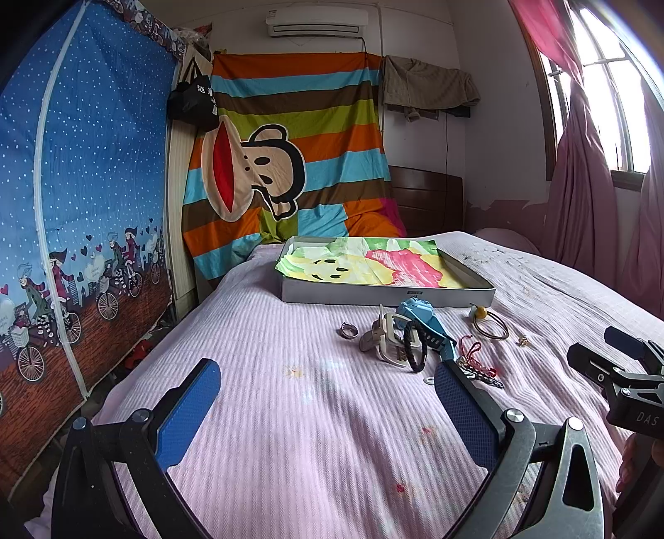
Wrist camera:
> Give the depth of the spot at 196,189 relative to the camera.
1.23 meters
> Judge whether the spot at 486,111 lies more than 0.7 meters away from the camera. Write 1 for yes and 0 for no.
1
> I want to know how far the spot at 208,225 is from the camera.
1.25 meters
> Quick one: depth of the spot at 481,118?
1.34 meters
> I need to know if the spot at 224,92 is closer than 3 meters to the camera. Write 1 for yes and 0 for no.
1
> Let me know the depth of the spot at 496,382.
0.22 meters
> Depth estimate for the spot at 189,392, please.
0.08 meters
